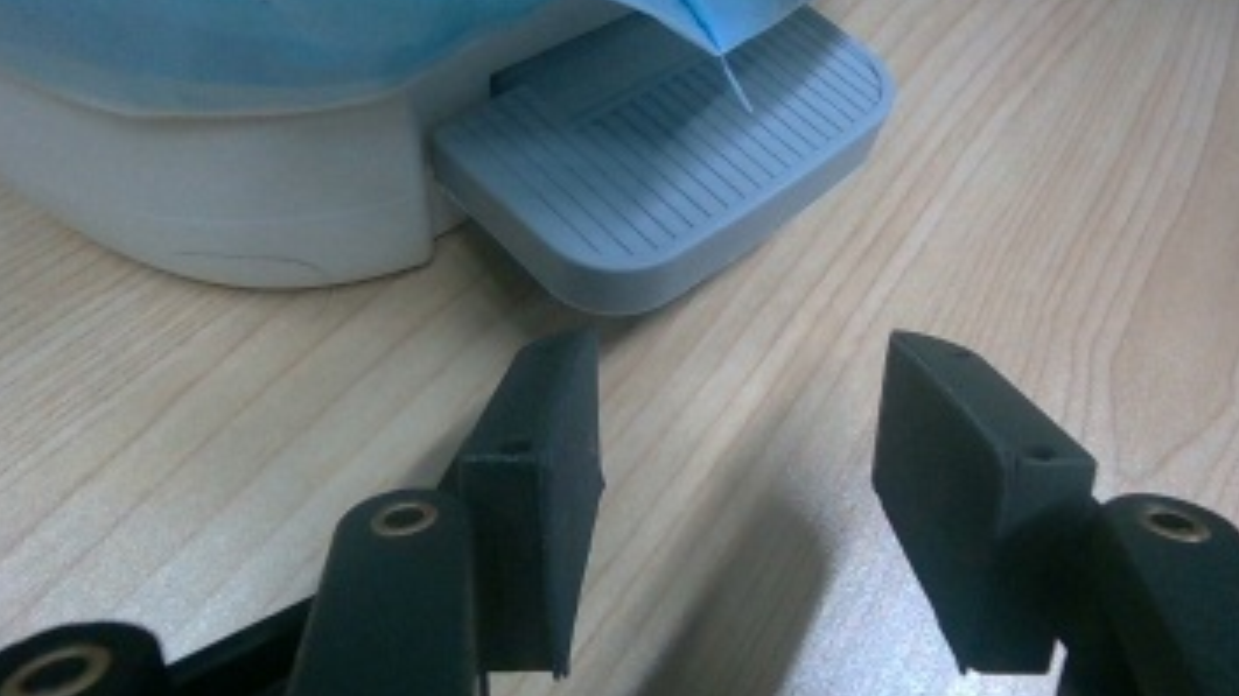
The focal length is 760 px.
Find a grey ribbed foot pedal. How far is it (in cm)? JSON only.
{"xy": [614, 166], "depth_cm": 10.4}
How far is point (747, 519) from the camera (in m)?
0.114
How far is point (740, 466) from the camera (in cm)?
11.8
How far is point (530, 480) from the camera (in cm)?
6.8
